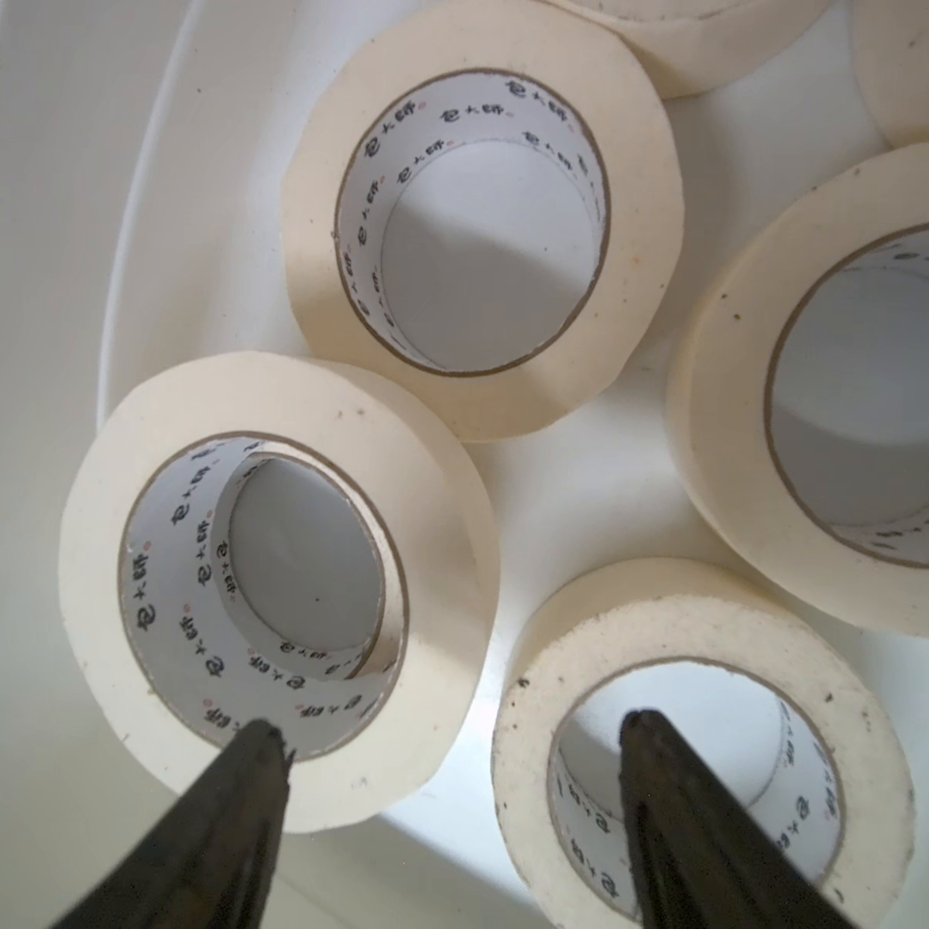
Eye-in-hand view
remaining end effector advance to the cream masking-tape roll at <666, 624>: 2 inches
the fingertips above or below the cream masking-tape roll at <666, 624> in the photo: Below
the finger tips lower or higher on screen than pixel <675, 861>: Higher
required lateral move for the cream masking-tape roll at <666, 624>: Right
